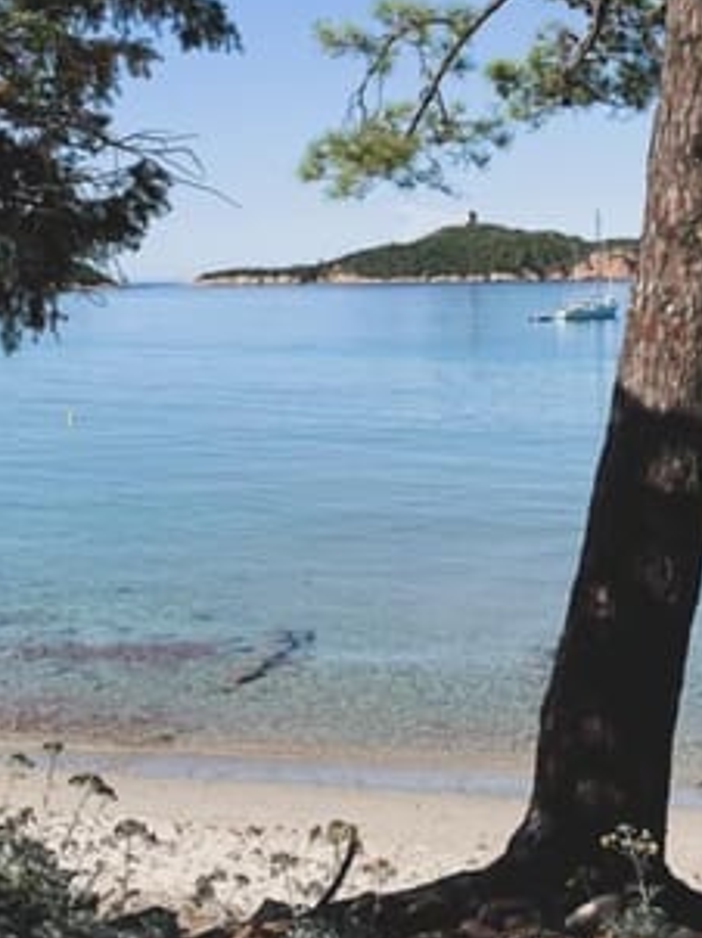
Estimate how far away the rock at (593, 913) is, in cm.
373.0
